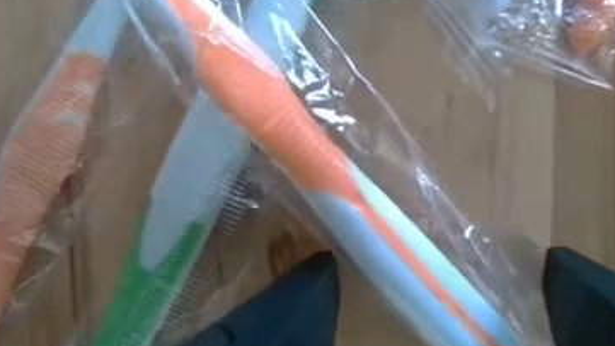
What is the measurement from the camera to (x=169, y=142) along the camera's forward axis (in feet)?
0.348

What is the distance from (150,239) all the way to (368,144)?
4.3cm

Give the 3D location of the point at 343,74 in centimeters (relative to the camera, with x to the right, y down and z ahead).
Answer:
(0.7, -1.8, 10.2)

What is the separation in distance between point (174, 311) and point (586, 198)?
0.262ft

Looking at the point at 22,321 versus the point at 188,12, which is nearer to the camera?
the point at 188,12

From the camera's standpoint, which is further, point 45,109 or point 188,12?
point 45,109

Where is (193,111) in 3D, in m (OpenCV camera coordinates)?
(-0.020, -0.011, 0.103)

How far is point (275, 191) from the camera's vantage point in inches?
4.11

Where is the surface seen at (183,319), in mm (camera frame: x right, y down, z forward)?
(-22, 27, 105)

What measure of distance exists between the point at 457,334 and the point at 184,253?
5.1 centimetres

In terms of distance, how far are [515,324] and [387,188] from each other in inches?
1.42

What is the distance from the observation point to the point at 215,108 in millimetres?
102

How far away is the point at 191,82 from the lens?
104mm

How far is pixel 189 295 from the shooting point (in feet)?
0.344

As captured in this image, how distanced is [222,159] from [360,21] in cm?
3.5

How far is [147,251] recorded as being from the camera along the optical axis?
4.10 inches

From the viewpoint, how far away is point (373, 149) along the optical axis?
0.103 metres

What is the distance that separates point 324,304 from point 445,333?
0.079 feet

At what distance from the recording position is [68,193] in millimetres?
107

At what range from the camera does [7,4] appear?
11.0 cm
